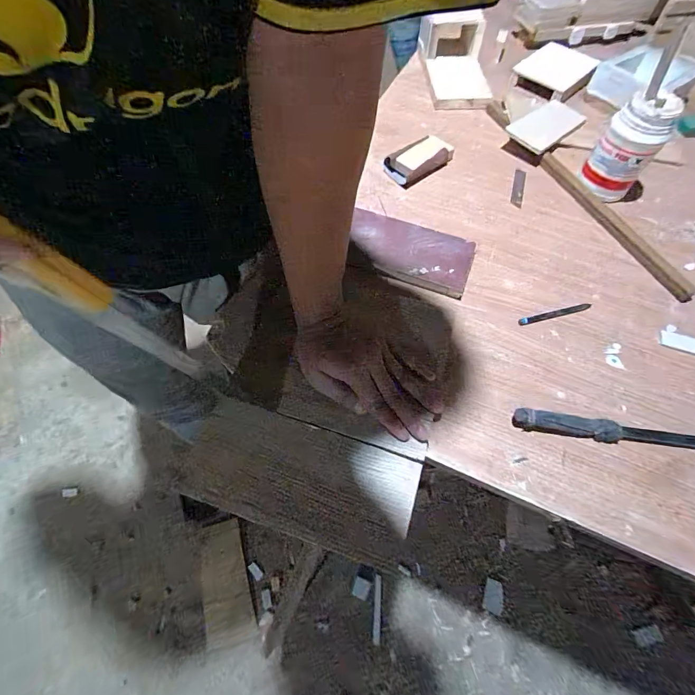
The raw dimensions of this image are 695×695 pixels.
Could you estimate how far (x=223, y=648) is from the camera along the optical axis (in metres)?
0.886

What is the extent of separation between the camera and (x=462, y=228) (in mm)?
568

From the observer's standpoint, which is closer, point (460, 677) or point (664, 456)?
point (664, 456)

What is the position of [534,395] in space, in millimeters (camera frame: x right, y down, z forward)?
(213, 54, 422)

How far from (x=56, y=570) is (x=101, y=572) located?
120mm

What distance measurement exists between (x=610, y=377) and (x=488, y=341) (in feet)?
0.473

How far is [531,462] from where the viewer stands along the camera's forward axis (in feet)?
1.278

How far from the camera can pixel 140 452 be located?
1.106 m

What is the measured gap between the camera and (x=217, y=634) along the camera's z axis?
2.962 ft

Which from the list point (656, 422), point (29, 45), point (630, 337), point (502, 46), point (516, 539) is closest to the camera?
point (29, 45)

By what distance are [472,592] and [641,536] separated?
0.750 meters

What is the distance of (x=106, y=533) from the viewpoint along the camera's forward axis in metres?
1.004

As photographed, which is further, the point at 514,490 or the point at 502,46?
the point at 502,46

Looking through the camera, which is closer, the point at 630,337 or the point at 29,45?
the point at 29,45

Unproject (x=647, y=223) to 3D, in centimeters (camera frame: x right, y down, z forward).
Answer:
(48.5, -20.1, 59.7)

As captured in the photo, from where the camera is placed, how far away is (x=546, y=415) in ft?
1.289

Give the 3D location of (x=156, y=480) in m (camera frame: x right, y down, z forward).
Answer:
(-0.534, 0.373, 1.051)

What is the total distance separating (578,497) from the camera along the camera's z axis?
37.0cm

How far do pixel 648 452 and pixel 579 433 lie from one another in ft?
0.254

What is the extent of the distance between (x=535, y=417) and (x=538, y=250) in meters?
0.271

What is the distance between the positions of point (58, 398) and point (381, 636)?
1146 mm

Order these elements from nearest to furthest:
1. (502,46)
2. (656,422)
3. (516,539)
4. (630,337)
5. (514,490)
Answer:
(514,490) < (656,422) < (630,337) < (502,46) < (516,539)

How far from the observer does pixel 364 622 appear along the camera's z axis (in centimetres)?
91.6
